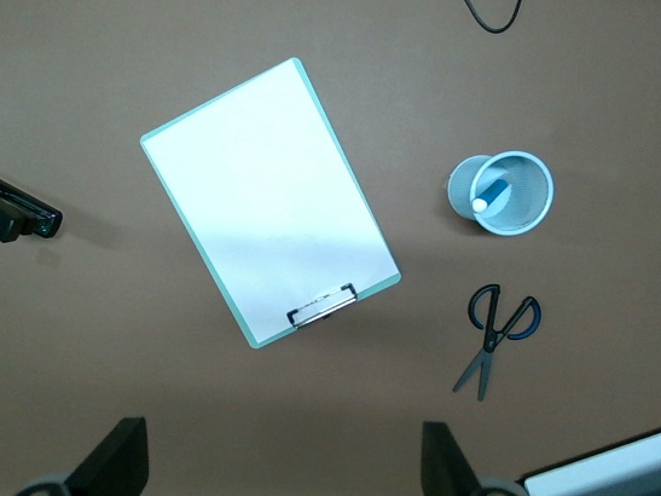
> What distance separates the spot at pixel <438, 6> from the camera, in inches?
22.3in
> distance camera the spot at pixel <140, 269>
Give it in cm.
60.7cm
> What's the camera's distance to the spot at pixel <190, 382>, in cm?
63.3cm
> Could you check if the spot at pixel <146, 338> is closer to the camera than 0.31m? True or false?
False
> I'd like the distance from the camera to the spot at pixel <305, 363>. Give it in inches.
24.9in
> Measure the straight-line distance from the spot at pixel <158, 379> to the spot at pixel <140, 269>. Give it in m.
0.155m
